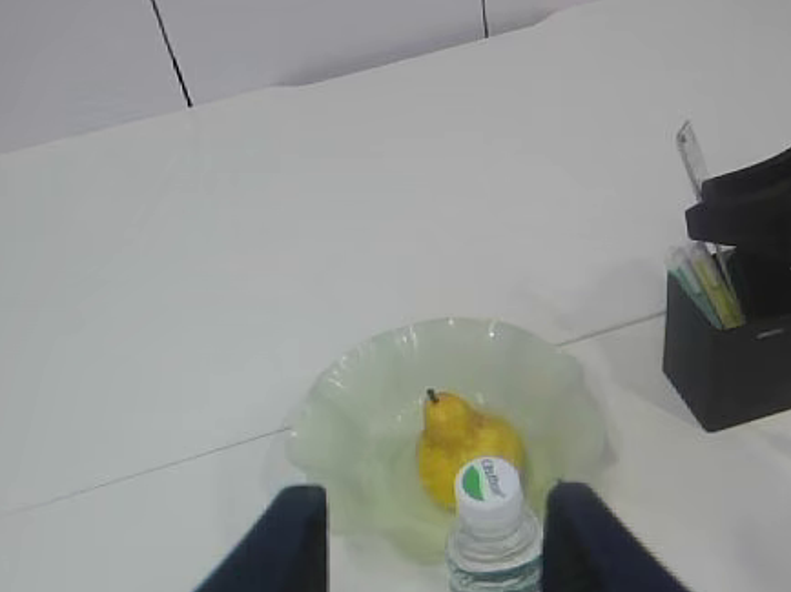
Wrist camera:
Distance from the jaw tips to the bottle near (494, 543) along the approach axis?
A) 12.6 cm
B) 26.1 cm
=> B)
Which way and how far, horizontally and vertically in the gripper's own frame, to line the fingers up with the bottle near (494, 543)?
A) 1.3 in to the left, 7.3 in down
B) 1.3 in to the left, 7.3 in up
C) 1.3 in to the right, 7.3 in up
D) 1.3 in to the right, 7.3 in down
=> D)
